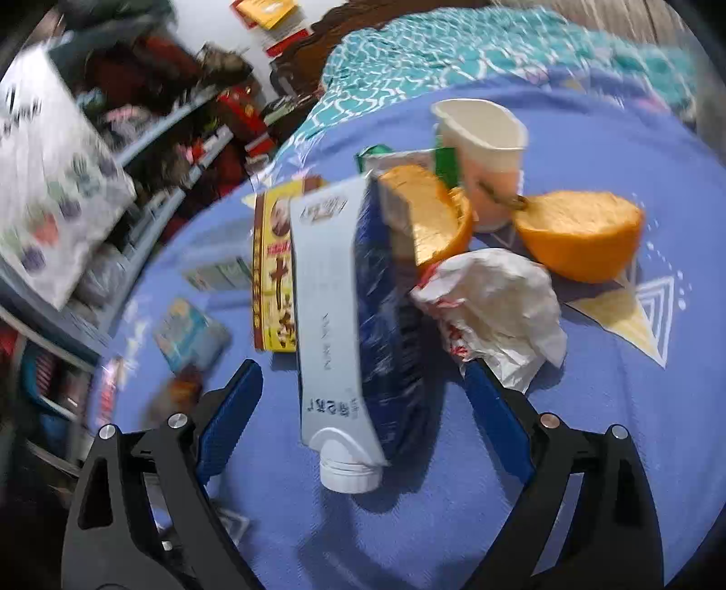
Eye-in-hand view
How long would a straight line from pixel (197, 394) to pixel (274, 390) be? Use mm. Roughly is fine. Write numbers in words.
Ninety-six millimetres
Need to know how much deeper pixel (274, 390) is than pixel (541, 228). Use mm. Roughly is fine. Write numbers in words.
Sixty-one millimetres
Work out which of pixel (214, 92) and pixel (397, 139) is closer to the camera.
Pixel (397, 139)
